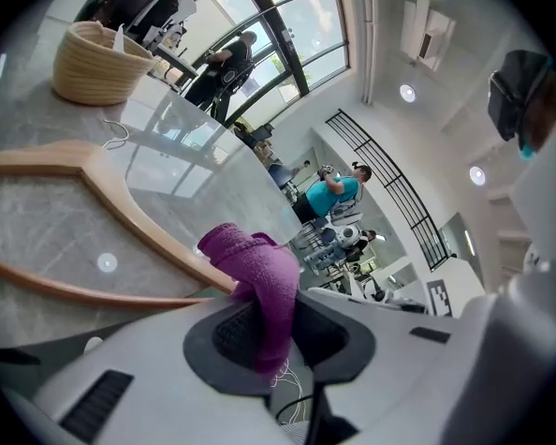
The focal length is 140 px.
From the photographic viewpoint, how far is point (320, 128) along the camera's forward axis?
427.5 centimetres

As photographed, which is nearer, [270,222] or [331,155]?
[270,222]

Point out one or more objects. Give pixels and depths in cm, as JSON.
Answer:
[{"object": "balcony railing", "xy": [397, 192], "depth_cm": 352.9}]

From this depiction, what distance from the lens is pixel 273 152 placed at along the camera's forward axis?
449.8cm

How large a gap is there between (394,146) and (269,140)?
4.040m

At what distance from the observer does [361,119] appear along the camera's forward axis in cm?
382.5

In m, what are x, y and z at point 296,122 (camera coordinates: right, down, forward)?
(0.581, -3.111, 3.832)

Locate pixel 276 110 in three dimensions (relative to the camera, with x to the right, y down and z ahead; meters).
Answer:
(-0.024, -3.312, 3.512)

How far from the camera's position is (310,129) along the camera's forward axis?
171.69 inches

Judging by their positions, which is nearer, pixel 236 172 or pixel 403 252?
pixel 236 172

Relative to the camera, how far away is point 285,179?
2081mm

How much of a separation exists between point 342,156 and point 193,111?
4661 mm

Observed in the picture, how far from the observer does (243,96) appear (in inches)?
105.26

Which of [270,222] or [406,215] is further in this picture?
[406,215]

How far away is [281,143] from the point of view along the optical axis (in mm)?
4338

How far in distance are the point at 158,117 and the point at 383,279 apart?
16.677 ft

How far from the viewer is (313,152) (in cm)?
535.2

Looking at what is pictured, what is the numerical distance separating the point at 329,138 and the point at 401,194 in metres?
2.888
